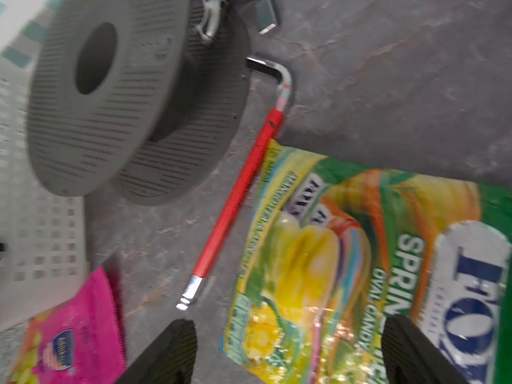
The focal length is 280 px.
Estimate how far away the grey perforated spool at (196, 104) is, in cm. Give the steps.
Actual size ≈ 17.4 cm
Edge pixels: (154, 204), (235, 13)
Apparent size = √((235 − 154)² + (204 − 13)²) = 207 px
Distance from the camera = focal length × actual size / apparent size = 280 × 17.4 / 207 = 23.5 cm
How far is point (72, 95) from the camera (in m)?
0.22
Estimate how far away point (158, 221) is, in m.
0.25
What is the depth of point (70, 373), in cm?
23.2
